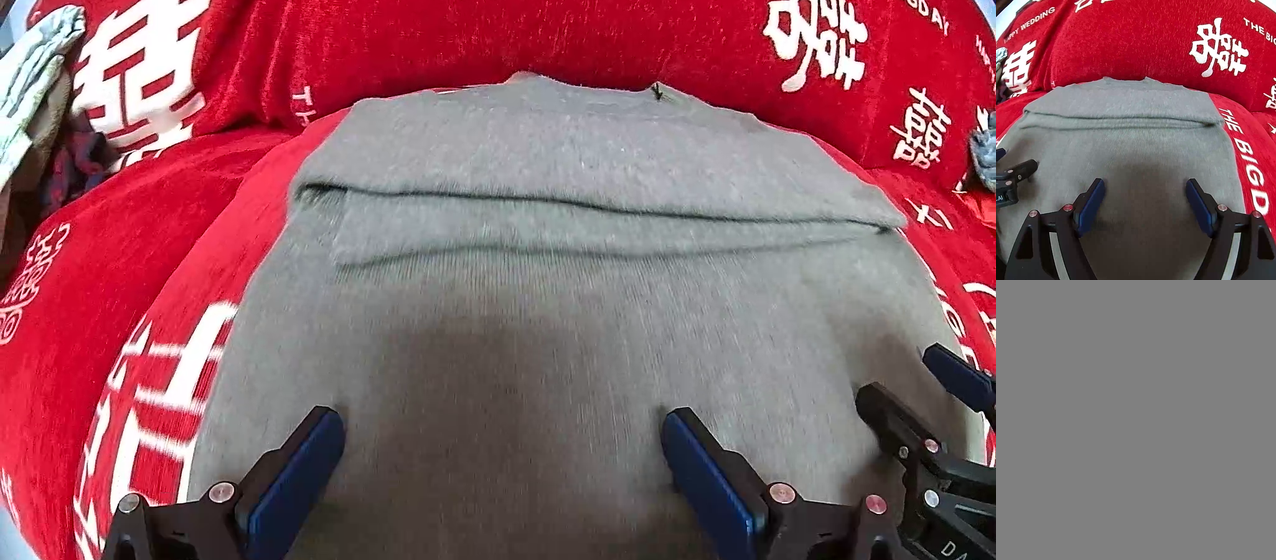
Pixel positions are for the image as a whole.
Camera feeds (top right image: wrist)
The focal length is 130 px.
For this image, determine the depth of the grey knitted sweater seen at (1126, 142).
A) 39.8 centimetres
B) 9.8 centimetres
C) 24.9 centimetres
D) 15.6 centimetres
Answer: D
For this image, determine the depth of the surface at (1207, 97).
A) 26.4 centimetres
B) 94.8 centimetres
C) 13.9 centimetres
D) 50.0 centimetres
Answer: A
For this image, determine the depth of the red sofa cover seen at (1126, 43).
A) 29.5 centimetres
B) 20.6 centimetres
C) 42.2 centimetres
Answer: A
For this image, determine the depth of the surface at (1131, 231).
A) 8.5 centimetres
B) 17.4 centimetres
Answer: A
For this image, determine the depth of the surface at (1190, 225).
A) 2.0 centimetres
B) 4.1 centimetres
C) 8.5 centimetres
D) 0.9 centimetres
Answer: C
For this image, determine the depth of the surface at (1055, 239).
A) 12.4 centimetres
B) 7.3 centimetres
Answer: B
